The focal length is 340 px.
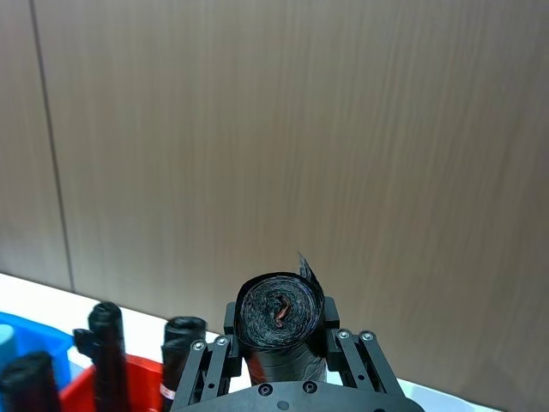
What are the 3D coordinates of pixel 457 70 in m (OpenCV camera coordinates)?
(0.206, -0.151, 0.373)

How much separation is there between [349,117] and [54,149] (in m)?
0.496

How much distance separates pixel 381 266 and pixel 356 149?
0.547 ft

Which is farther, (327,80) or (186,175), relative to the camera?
(186,175)

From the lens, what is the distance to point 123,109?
51.5 centimetres

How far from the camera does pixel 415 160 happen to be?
41.6 cm

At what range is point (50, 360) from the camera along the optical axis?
0.306 m

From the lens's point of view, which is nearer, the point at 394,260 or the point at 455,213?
the point at 455,213

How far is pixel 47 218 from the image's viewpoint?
62.7 centimetres

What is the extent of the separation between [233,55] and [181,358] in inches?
14.60

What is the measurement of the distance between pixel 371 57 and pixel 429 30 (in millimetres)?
65

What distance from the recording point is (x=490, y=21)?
35.1cm

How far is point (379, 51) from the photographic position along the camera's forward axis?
0.391 metres

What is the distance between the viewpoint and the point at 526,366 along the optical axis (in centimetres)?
45.1

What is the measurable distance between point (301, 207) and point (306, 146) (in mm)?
86

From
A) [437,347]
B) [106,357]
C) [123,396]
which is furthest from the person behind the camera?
[437,347]

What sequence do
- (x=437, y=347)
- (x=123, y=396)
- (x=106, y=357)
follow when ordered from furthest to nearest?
(x=437, y=347) → (x=123, y=396) → (x=106, y=357)

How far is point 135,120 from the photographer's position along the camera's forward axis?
0.515m

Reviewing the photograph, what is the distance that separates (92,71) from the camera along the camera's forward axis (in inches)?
20.11

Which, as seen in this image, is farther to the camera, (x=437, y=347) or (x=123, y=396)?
(x=437, y=347)

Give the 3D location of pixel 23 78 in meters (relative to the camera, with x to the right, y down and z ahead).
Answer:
(-0.407, -0.209, 0.545)

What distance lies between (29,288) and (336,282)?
0.607 metres

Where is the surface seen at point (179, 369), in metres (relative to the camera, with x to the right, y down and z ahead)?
(-0.098, 0.171, 0.352)
